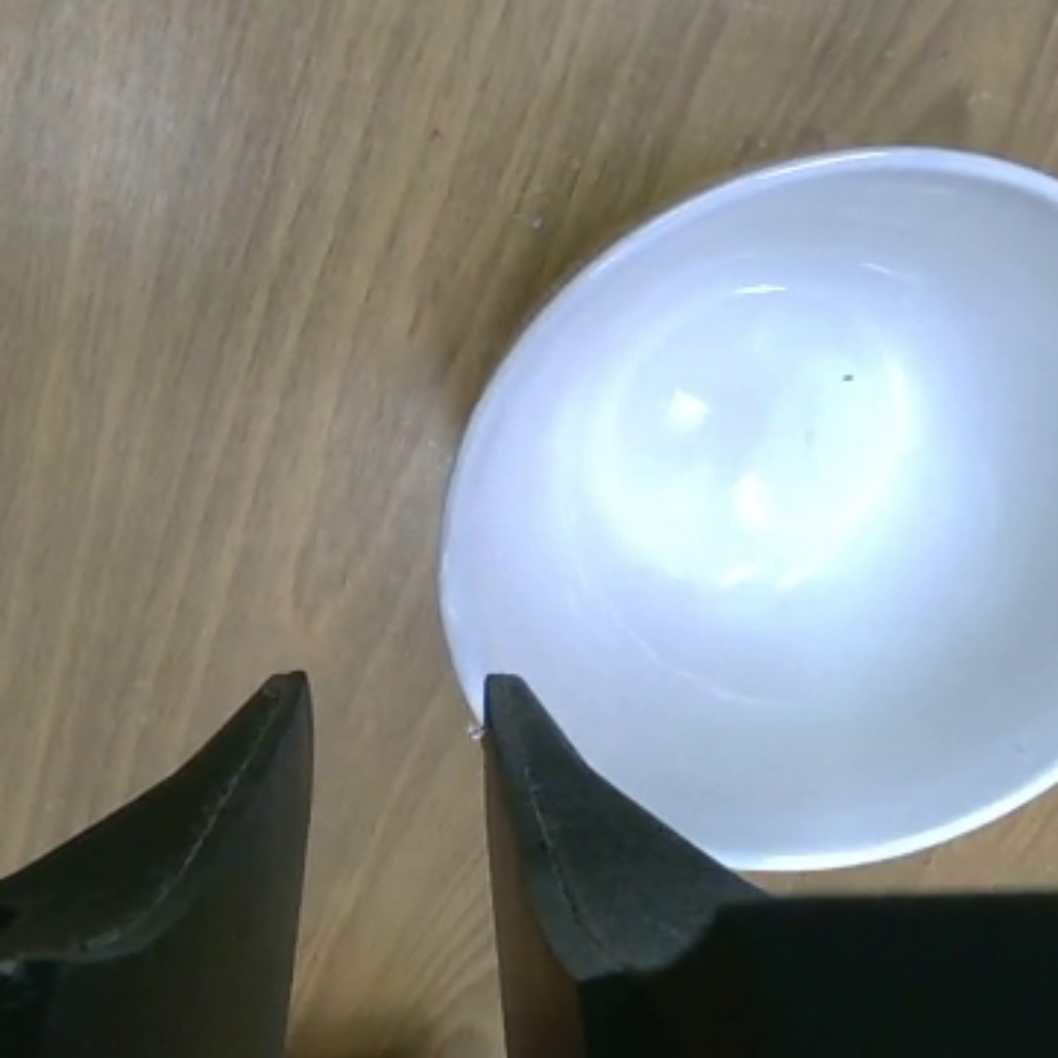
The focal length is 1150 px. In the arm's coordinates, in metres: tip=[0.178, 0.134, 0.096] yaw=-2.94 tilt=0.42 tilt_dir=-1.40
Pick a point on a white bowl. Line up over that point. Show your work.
White bowl: at (845, 496)
Going straight down, the gripper lands at: (403, 458)
Offset right in the image ≈ 0.085 m
Offset up in the image ≈ -0.006 m
Image right, in the arm's axes = (cos(yaw), sin(yaw)) = (cos(-2.94), sin(-2.94)) = (-0.980, -0.200)
Image up, in the arm's axes = (-sin(yaw), cos(yaw)) = (0.200, -0.980)
Move = offset right * image right + offset up * image up = 0.085 * (-0.980, -0.200) + (-0.006) * (0.200, -0.980) = (-0.085, -0.011) m
Target = tip + move = (0.178, 0.134) + (-0.085, -0.011) = (0.093, 0.123) m
Length of the move = sqrt((-0.085)^2 + (-0.011)^2) = 0.086 m
Lined up to begin with (within 0.02 m)? 0.086 >= 0.02, so no
